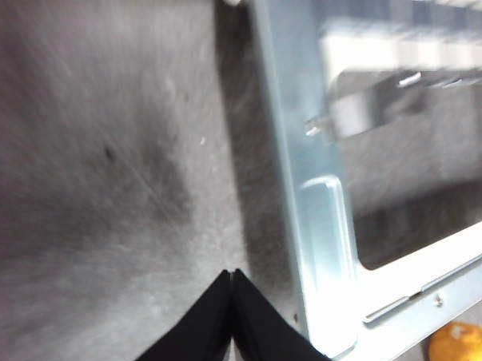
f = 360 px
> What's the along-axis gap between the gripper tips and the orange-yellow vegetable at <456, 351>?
Depth-wise, along the approach, the orange-yellow vegetable at <456, 351> lies in front of the fingers by 7.5 centimetres.
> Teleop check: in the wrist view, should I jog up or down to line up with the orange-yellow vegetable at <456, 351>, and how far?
On the wrist cam picture, the orange-yellow vegetable at <456, 351> is away from where the fingers aim, vertically, by 10.5 centimetres down.
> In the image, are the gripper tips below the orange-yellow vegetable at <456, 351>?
No.
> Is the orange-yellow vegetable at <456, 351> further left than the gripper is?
no
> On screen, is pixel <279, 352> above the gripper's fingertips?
No.
